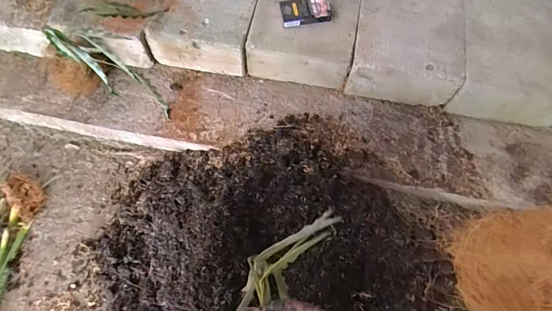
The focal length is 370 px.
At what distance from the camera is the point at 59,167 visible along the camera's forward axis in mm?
765

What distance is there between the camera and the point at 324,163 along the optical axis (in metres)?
0.691

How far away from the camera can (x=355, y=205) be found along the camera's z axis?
695 mm

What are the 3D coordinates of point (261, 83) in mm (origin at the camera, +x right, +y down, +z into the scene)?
(-32, -153, 784)

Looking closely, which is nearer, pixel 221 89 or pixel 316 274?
pixel 316 274

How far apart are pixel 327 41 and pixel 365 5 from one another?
11.9 centimetres

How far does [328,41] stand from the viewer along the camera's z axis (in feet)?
2.289

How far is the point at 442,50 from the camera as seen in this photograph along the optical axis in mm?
686

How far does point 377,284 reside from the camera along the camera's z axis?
650 mm

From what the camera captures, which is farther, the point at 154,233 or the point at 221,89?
the point at 221,89

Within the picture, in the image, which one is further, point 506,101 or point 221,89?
point 221,89

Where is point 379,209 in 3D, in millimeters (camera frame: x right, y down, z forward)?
(191, 101, 699)

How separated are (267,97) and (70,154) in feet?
1.437

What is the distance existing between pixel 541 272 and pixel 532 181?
0.165 metres

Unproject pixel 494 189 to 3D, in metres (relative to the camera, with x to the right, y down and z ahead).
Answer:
(0.393, 0.061, 0.687)

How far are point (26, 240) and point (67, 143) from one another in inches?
8.30

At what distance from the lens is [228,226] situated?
0.615 m

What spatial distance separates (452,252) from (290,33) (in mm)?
496

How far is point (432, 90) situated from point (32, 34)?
80.5 cm

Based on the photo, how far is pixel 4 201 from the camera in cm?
70.2

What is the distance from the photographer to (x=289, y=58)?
70.0 centimetres
